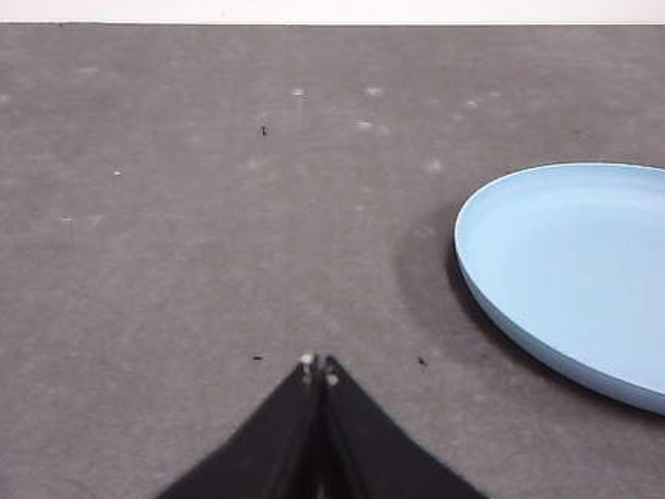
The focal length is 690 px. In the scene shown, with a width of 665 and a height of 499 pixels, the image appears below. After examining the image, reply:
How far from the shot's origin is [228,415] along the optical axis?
0.28 m

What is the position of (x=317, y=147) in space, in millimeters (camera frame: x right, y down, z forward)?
(-11, -72, 490)

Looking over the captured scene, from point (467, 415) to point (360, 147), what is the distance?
0.832ft

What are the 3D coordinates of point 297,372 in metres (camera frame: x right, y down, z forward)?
(-0.006, 0.021, 0.121)

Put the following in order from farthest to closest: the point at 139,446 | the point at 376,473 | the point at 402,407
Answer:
the point at 402,407, the point at 139,446, the point at 376,473

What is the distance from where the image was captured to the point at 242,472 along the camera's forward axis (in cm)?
8.8

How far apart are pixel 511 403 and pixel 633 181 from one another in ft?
0.65

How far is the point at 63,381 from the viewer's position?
0.957 ft

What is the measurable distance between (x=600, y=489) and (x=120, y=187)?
1.038 ft

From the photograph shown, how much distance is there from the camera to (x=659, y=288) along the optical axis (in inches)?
13.98

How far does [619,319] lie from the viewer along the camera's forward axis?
335 millimetres

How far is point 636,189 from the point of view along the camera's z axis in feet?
1.38

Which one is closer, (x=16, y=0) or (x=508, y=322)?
(x=508, y=322)

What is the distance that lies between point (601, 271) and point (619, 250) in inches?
1.03

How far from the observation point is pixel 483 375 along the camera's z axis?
0.30 m

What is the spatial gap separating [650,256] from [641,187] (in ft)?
0.19

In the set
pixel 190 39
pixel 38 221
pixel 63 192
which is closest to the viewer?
pixel 38 221

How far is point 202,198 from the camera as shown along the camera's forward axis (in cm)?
42.5

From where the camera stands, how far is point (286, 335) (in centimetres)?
32.0

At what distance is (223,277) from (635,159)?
30.9cm

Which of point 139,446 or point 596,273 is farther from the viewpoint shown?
point 596,273

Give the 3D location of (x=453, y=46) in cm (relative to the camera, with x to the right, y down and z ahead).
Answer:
(12.1, -20.3, 69.6)

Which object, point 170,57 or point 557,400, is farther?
point 170,57
